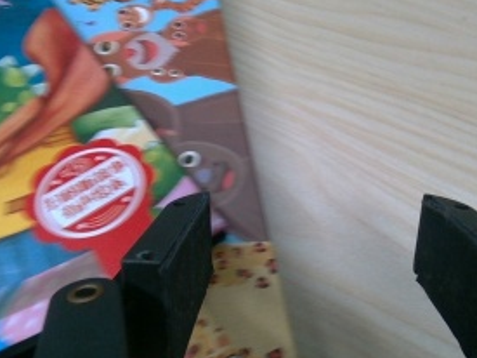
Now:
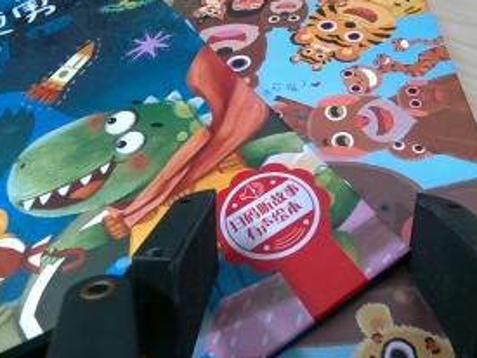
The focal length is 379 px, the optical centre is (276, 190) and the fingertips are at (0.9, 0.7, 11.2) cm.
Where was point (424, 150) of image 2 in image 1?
[178, 73]
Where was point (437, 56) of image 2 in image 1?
out of view
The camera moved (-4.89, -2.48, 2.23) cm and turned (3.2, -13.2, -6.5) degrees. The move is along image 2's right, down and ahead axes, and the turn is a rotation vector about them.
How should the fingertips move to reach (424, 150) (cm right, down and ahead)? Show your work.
In image 1: (178, 73)
Lens distortion: small
Without the rotation = (178, 73) rotated by (-3.2, 13.2, 6.5) degrees = (280, 94)
Disparity in x = 280 - 424 = -144 px
Pixels from centre = 280 - 276 = 4 px
Depth = (focal length · move right - pixels from centre · move ahead) / disparity = (379 · (-4.89) - 4 · 2.23) / (-144) = (-1853.31 - 8.92) / (-144) = -1862.23 / (-144) = 12.9 cm
Right of the camera = (x - centre x) · depth / focal length = (424 - 276) · 12.9 / 379 = 5.0 cm
Down from the camera = (y - centre y) · depth / focal length = (150 - 190) · 12.9 / 379 = -1.4 cm
Offset = (right, down, depth) - fingertips = (5.0, -1.4, 12.9) - (0.9, 0.7, 11.2) = (4.1, -2.1, 1.7) cm
Between the fingers? no
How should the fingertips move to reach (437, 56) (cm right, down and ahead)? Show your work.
In image 1: out of view, so can't triangulate
Depth by eye ≈ 15.5 cm
Right of the camera = (x - centre x) · depth / focal length = (437 - 276) · 15.5 / 379 = 6.6 cm
Down from the camera = (y - centre y) · depth / focal length = (56 - 190) · 15.5 / 379 = -5.5 cm
Offset = (right, down, depth) - fingertips = (6.6, -5.5, 15.5) - (0.9, 0.7, 11.2) = (5.7, -6.2, 4.3) cm
Between the fingers? no
